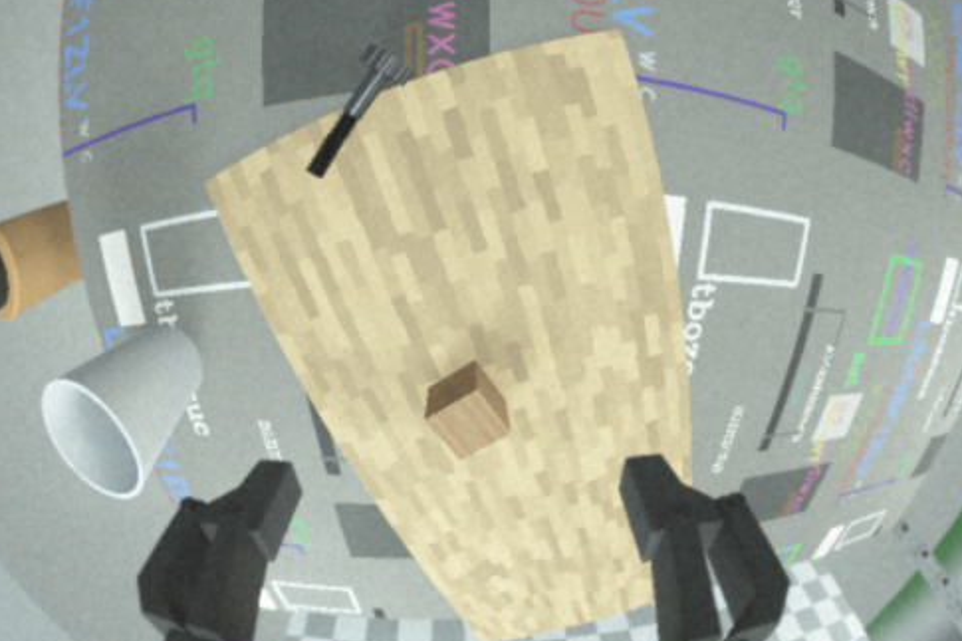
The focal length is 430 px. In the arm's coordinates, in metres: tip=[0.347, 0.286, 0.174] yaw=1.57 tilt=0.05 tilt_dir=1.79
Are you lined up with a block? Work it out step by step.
Block: pixel (467, 411)
Going straight down, the gripper lands at: (458, 283)
Offset right in the image ≈ 0.002 m
Offset up in the image ≈ -0.067 m
Image right, in the arm's axes = (cos(yaw), sin(yaw)) = (cos(1.57), sin(1.57)) = (0.001, 1.000)
Image up, in the arm's axes = (-sin(yaw), cos(yaw)) = (-1.000, 0.001)
Move = offset right · image right + offset up · image up = 0.002 · (0.001, 1.000) + (-0.067) · (-1.000, 0.001) = (0.067, 0.002) m
New position = tip + move = (0.347, 0.286) + (0.067, 0.002) = (0.414, 0.288) m
Length of the move = √(0.067² + 0.002²) = 0.067 m
Lined up (within 0.02 m)? 0.067 ≥ 0.02, so no
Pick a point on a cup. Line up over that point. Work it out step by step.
Cup: pixel (135, 399)
Going straight down, the gripper lands at: (458, 283)
Offset right in the image ≈ -0.188 m
Offset up in the image ≈ -0.024 m
Image right, in the arm's axes = (cos(yaw), sin(yaw)) = (cos(1.57), sin(1.57)) = (0.001, 1.000)
Image up, in the arm's axes = (-sin(yaw), cos(yaw)) = (-1.000, 0.001)
Move = offset right · image right + offset up · image up = -0.188 · (0.001, 1.000) + (-0.024) · (-1.000, 0.001) = (0.024, -0.188) m
New position = tip + move = (0.347, 0.286) + (0.024, -0.188) = (0.371, 0.098) m
Length of the move = √(0.024² + (-0.188)²) = 0.190 m
Lined up before moving (within 0.02 m)? 0.190 ≥ 0.02, so no
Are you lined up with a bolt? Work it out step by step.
Bolt: pixel (360, 104)
Going straight down, the gripper lands at: (458, 283)
Offset right in the image ≈ -0.046 m
Offset up in the image ≈ 0.109 m
Image right, in the arm's axes = (cos(yaw), sin(yaw)) = (cos(1.57), sin(1.57)) = (0.001, 1.000)
Image up, in the arm's axes = (-sin(yaw), cos(yaw)) = (-1.000, 0.001)
Move = offset right · image right + offset up · image up = -0.046 · (0.001, 1.000) + 0.109 · (-1.000, 0.001) = (-0.109, -0.046) m
New position = tip + move = (0.347, 0.286) + (-0.109, -0.046) = (0.238, 0.240) m
Length of the move = √((-0.109)² + (-0.046)²) = 0.118 m
Lined up (within 0.02 m)? 0.118 ≥ 0.02, so no
